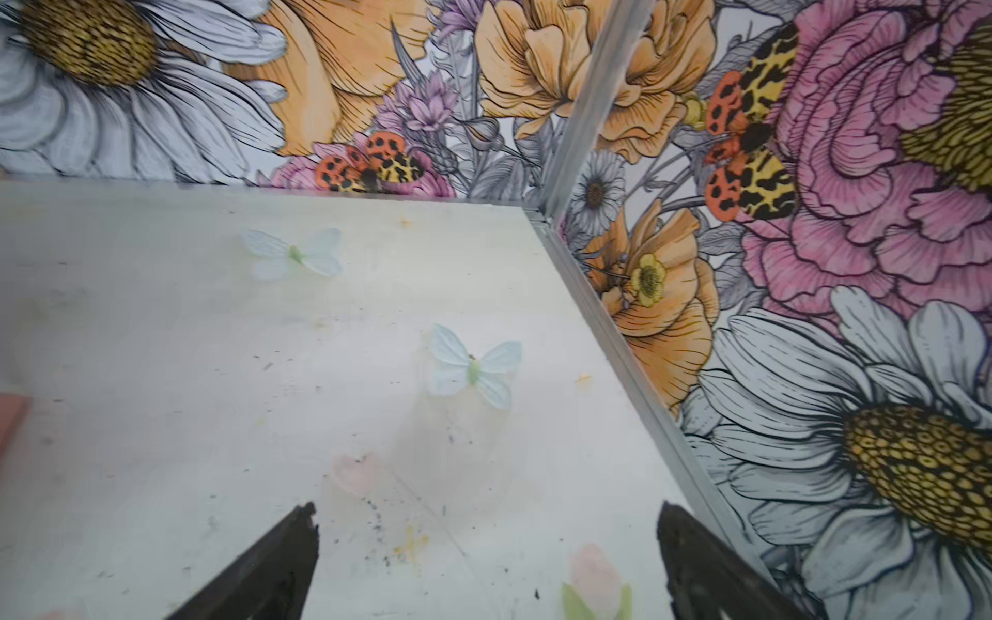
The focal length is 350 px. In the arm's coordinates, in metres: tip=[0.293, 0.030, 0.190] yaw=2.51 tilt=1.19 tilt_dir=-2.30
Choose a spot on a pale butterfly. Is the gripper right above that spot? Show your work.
Pale butterfly: pixel (460, 371)
Going straight down, the gripper lands at: (420, 600)
Error right in the picture ≈ 0.020 m
Error up in the picture ≈ 0.177 m
Picture right, in the arm's axes = (cos(yaw), sin(yaw)) = (cos(2.51), sin(2.51)) = (-0.807, 0.590)
Picture up, in the arm's axes = (-sin(yaw), cos(yaw)) = (-0.590, -0.807)
Move = error right × picture right + error up × picture up = 0.020 × (-0.807, 0.590) + 0.177 × (-0.590, -0.807) = (-0.121, -0.131) m
Target = tip + move = (0.293, 0.030) + (-0.121, -0.131) = (0.172, -0.101) m
Distance to move = √((-0.121)² + (-0.131)²) = 0.178 m
Lined up (within 0.02 m)? 0.178 ≥ 0.02, so no
